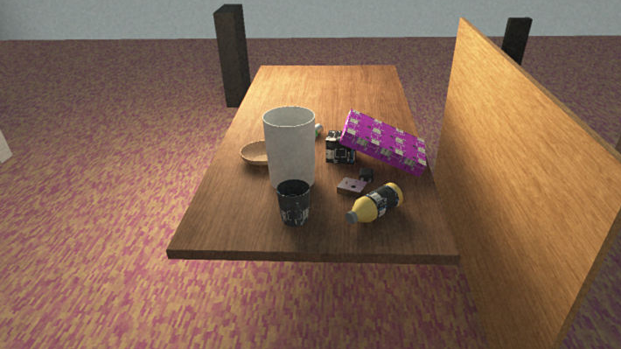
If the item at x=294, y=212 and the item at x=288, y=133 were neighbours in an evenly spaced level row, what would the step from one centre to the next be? about 19cm
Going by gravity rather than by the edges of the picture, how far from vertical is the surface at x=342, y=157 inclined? about 0°
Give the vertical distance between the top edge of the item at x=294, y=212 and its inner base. about 9cm
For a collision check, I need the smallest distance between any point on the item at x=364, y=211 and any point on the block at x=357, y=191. about 4cm
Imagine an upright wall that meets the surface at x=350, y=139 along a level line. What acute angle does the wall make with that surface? about 1°
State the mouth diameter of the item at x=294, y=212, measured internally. about 8cm
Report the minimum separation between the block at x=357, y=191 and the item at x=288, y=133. about 8cm
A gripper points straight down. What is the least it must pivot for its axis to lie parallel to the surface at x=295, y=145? about 1°
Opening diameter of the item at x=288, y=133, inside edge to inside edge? about 13cm
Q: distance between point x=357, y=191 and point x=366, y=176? about 9cm
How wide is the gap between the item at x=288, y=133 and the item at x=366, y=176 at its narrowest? about 12cm
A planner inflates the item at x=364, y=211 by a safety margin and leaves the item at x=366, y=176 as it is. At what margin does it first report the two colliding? about 7cm
